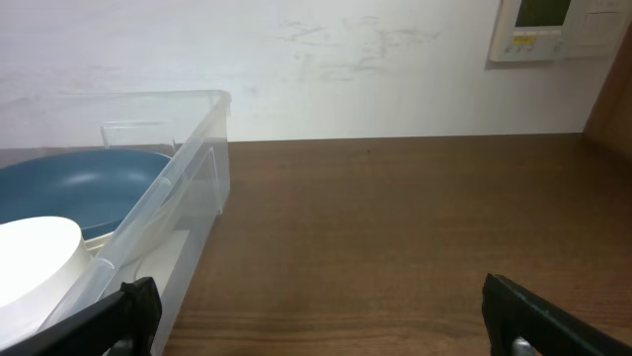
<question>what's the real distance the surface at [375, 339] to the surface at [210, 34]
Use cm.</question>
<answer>50.6 cm.</answer>
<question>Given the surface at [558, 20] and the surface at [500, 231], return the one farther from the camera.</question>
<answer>The surface at [558, 20].</answer>
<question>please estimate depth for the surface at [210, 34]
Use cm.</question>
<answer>52.7 cm.</answer>
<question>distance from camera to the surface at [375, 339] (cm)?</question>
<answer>25.8 cm.</answer>
